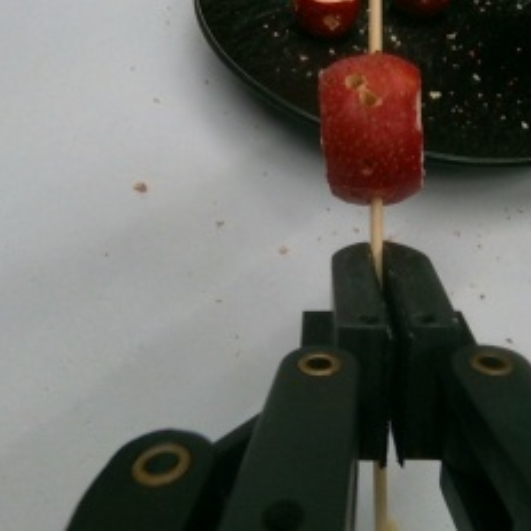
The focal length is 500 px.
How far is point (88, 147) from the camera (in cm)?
18.4
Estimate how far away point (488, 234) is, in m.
0.181
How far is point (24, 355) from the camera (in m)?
0.137
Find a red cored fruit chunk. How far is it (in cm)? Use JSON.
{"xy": [369, 81], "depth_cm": 8.0}
